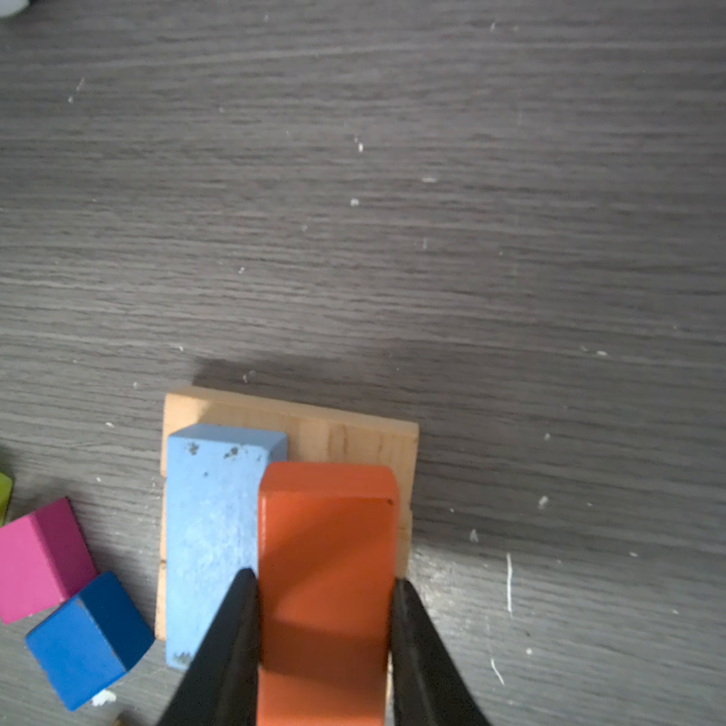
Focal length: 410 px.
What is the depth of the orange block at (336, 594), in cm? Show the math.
Actual size ≈ 2.7 cm
Endpoints: (260, 593), (391, 595)
Apparent size = √((391 − 260)² + (595 − 593)²) = 131 px
Distance = focal length × actual size ÷ apparent size = 410 × 2.7 ÷ 131 = 8.5 cm
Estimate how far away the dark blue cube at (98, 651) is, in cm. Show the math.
Actual size ≈ 3.0 cm
Endpoints: (64, 603), (118, 679)
Apparent size = √((118 − 64)² + (679 − 603)²) = 93 px
Distance = focal length × actual size ÷ apparent size = 410 × 3.0 ÷ 93 = 13.2 cm
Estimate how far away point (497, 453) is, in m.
0.117
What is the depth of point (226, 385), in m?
0.133
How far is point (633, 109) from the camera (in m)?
0.102
